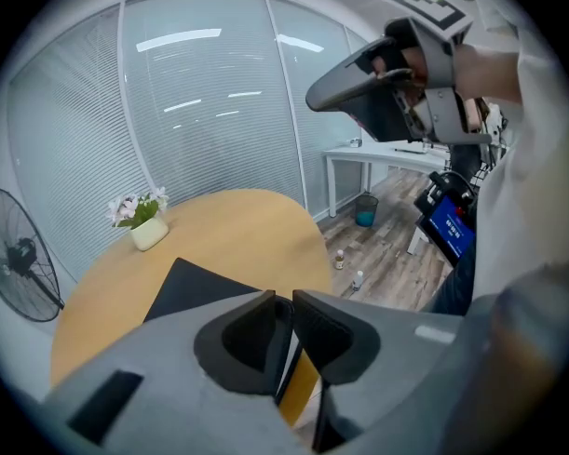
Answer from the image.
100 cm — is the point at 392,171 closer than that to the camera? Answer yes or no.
No
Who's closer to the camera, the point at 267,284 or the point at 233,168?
point at 267,284
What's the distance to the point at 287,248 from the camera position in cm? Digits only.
25.9
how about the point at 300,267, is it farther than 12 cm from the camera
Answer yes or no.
Yes
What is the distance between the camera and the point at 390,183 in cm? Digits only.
209.9
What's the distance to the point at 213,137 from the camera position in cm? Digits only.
73.7
